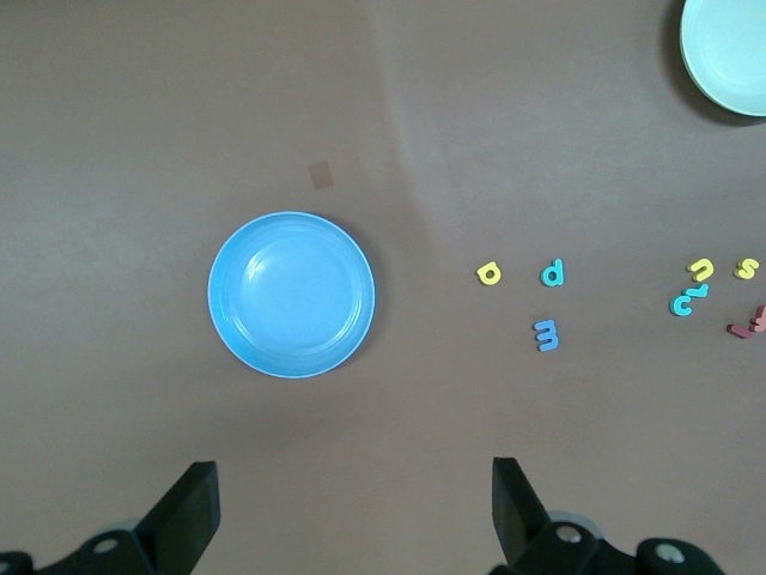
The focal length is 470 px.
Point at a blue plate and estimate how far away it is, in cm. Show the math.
Location: (290, 296)
Edge pixels: (208, 295), (375, 295)
Apparent size = 375 − 208 = 167 px
Real size ≈ 19.8 cm
Distance = focal length × real size / apparent size = 470 × 19.8 / 167 = 55.7 cm
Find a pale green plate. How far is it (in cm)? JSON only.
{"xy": [729, 54], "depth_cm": 52.9}
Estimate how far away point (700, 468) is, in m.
0.59
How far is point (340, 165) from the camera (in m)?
0.56
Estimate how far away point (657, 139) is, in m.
0.55
